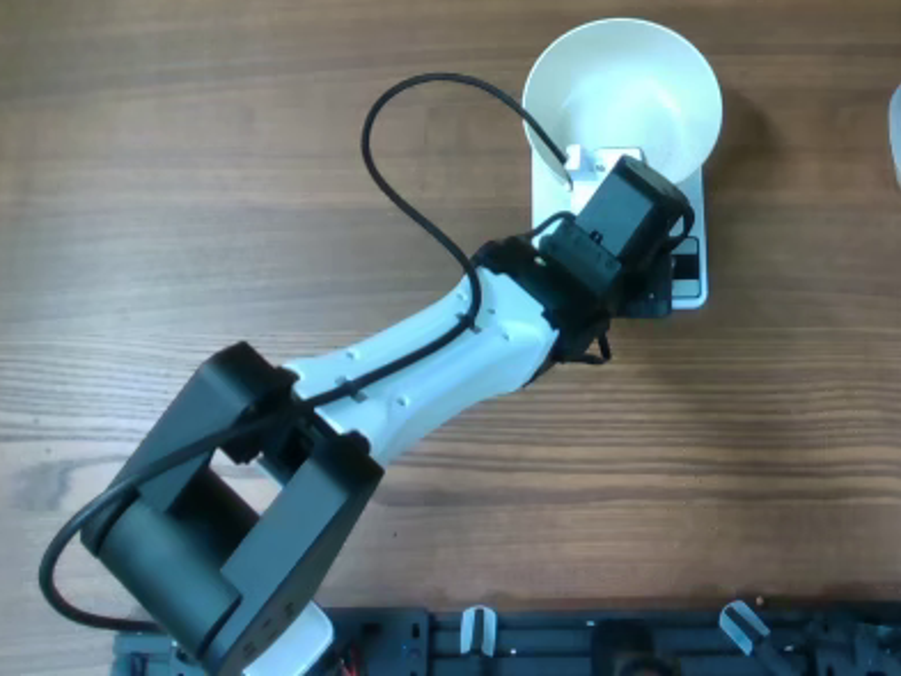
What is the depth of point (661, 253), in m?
0.780
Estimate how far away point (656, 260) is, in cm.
78.2
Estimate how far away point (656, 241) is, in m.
0.685
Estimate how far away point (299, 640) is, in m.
0.637
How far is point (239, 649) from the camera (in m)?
0.442
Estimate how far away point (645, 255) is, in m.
0.688
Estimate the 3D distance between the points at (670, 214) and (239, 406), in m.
0.321
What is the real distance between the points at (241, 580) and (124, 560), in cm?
5.8
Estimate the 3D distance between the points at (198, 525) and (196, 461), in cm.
3.2
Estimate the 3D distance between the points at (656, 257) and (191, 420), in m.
0.409
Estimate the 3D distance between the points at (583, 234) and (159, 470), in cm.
30.4
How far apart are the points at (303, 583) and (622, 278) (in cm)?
34.4
